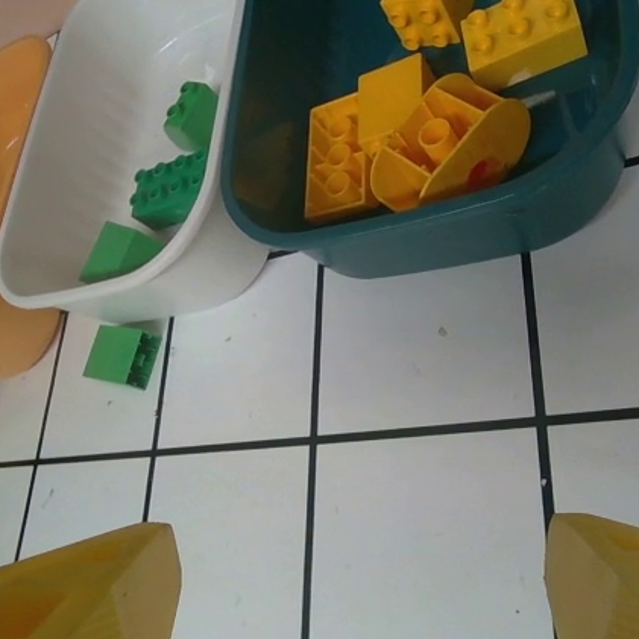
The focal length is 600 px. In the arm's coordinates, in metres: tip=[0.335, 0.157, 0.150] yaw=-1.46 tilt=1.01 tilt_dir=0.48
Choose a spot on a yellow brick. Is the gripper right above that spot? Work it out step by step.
Yellow brick: at (525, 35)
Going straight down, the gripper lands at: (560, 583)
Offset right in the picture ≈ 0.028 m, after correcting for the viewing angle (in raw pixels, the point is left of the landing spot)
Offset up in the picture ≈ 0.212 m
Picture right, in the arm's axes = (cos(yaw), sin(yaw)) = (cos(-1.46), sin(-1.46)) = (0.111, -0.994)
Picture up, in the arm's axes = (-sin(yaw), cos(yaw)) = (0.994, 0.111)
Move = offset right × picture right + offset up × picture up = 0.028 × (0.111, -0.994) + 0.212 × (0.994, 0.111) = (0.214, -0.004) m
Target = tip + move = (0.335, 0.157) + (0.214, -0.004) = (0.549, 0.153) m
Length of the move = √(0.214² + (-0.004)²) = 0.214 m
Lined up (within 0.02 m)? 0.214 ≥ 0.02, so no
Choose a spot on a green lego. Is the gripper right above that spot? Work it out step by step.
Green lego: at (125, 352)
Going straight down, the gripper lands at: (560, 583)
Offset right in the picture ≈ -0.209 m
Offset up in the picture ≈ 0.123 m
Picture right, in the arm's axes = (cos(yaw), sin(yaw)) = (cos(-1.46), sin(-1.46)) = (0.111, -0.994)
Picture up, in the arm's axes = (-sin(yaw), cos(yaw)) = (0.994, 0.111)
Move = offset right × picture right + offset up × picture up = -0.209 × (0.111, -0.994) + 0.123 × (0.994, 0.111) = (0.099, 0.221) m
Target = tip + move = (0.335, 0.157) + (0.099, 0.221) = (0.434, 0.378) m
Length of the move = √(0.099² + 0.221²) = 0.242 m
Lined up (within 0.02 m)? 0.242 ≥ 0.02, so no
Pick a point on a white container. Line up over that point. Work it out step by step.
White container: at (155, 26)
Going straight down, the gripper lands at: (560, 583)
Offset right in the picture ≈ -0.204 m
Offset up in the picture ≈ 0.360 m
Picture right, in the arm's axes = (cos(yaw), sin(yaw)) = (cos(-1.46), sin(-1.46)) = (0.111, -0.994)
Picture up, in the arm's axes = (-sin(yaw), cos(yaw)) = (0.994, 0.111)
Move = offset right × picture right + offset up × picture up = -0.204 × (0.111, -0.994) + 0.360 × (0.994, 0.111) = (0.335, 0.243) m
Target = tip + move = (0.335, 0.157) + (0.335, 0.243) = (0.670, 0.400) m
Length of the move = √(0.335² + 0.243²) = 0.414 m
Already lined up (within 0.02 m)? 0.414 ≥ 0.02, so no
